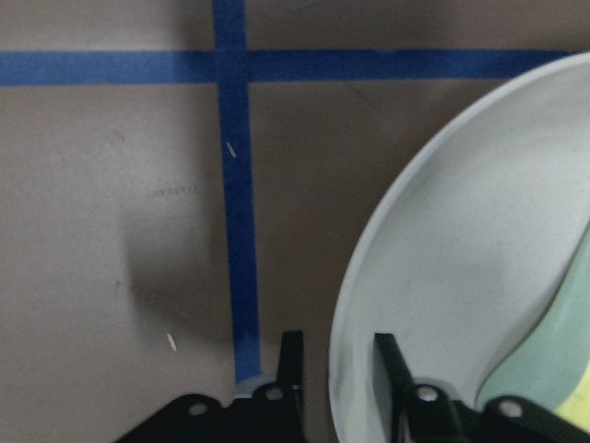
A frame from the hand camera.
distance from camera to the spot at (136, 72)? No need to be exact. About 14 centimeters
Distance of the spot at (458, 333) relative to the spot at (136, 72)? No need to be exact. About 16 centimeters
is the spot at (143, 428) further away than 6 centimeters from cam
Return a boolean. True
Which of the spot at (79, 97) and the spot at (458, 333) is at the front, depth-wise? The spot at (79, 97)
